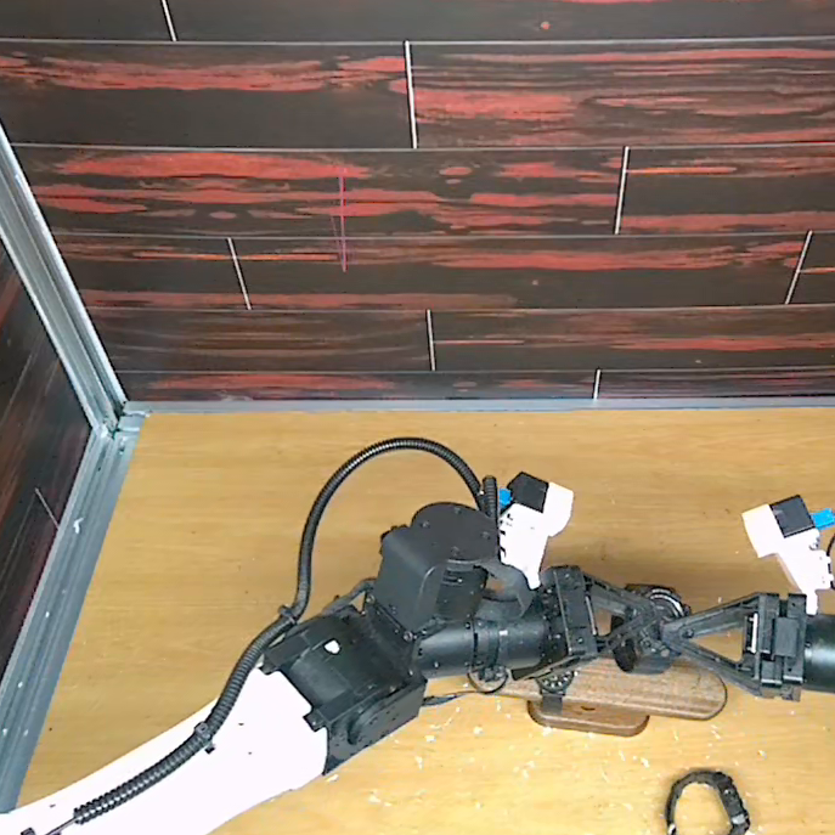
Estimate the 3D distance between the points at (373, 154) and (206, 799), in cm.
71.1
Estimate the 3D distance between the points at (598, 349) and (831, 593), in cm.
58.8
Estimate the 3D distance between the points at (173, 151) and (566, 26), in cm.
42.6
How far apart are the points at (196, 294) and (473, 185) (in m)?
0.38
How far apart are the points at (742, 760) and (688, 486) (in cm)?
37.0
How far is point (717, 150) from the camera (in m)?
0.95
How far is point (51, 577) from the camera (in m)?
1.11
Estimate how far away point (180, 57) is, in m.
0.88
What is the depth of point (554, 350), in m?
1.18
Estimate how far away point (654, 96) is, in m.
0.90
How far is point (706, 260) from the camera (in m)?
1.05
